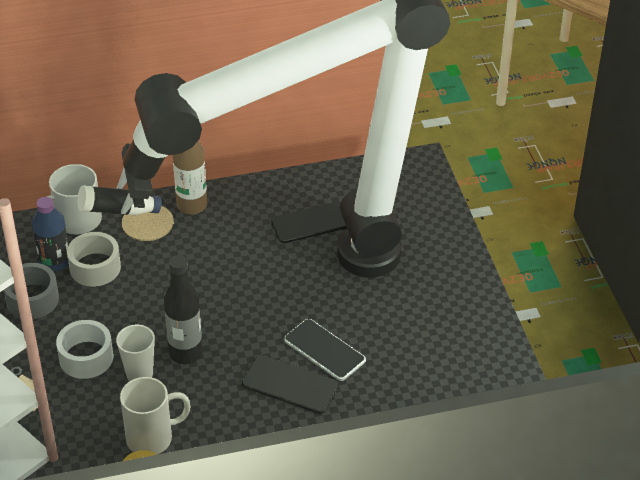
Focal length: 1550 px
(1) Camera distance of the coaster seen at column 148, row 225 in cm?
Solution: About 299 centimeters
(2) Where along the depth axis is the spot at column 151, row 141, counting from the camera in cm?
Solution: About 247 centimeters
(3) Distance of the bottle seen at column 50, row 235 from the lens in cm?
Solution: About 284 centimeters
